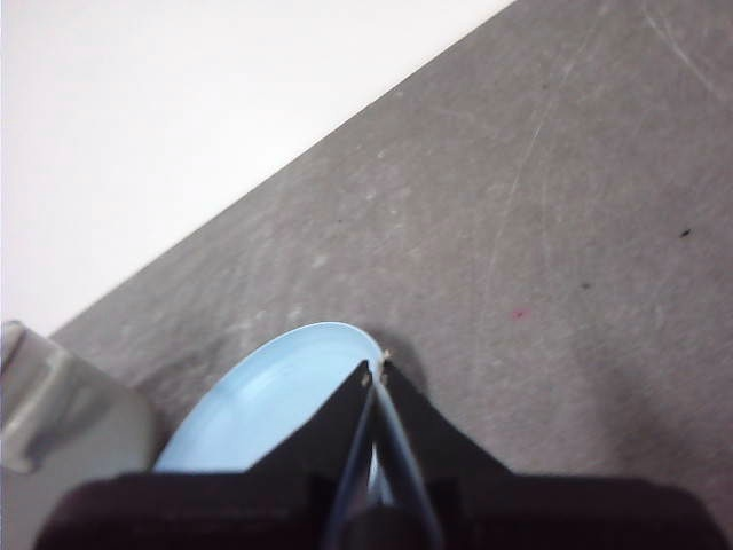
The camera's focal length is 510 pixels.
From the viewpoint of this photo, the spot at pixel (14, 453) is 286 millimeters away.
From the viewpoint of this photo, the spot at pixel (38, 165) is 778 millimeters away.
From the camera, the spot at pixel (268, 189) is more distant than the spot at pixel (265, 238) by 139 millimeters.
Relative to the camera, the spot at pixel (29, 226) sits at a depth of 837 millimeters.
